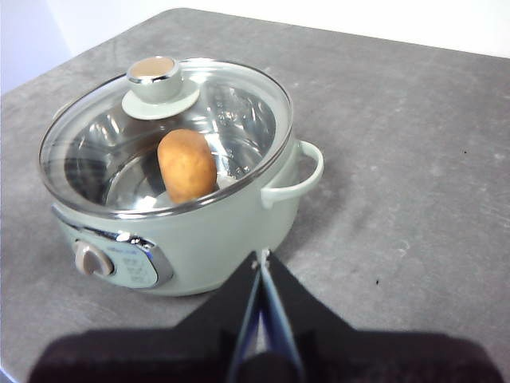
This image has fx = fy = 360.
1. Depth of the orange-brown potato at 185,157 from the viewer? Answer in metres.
It's about 0.349 m away.
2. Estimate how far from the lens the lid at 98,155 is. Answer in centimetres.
I'd estimate 38.0 cm.
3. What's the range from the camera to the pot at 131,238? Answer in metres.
Approximately 0.277 m.
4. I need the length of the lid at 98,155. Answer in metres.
I'd put the lid at 98,155 at 0.228 m.
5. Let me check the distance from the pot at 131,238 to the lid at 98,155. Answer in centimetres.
The distance is about 14.6 cm.
